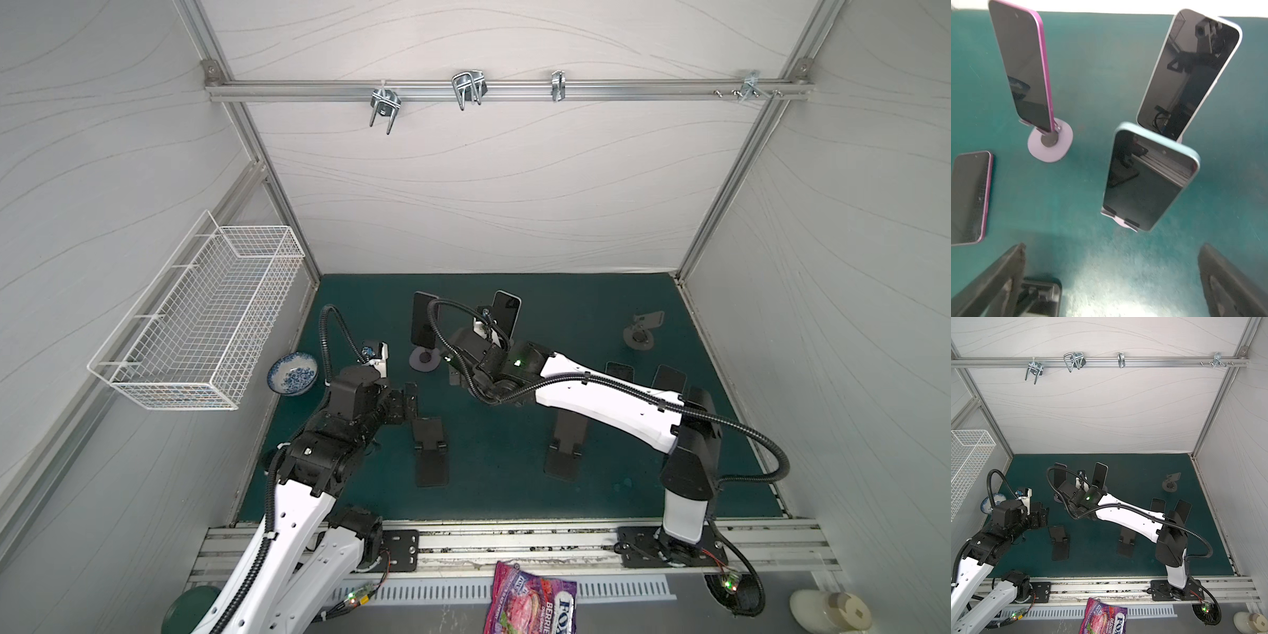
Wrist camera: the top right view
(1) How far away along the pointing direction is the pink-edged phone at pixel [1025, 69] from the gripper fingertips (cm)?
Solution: 17.7
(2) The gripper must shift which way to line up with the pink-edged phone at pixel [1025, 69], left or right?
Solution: left
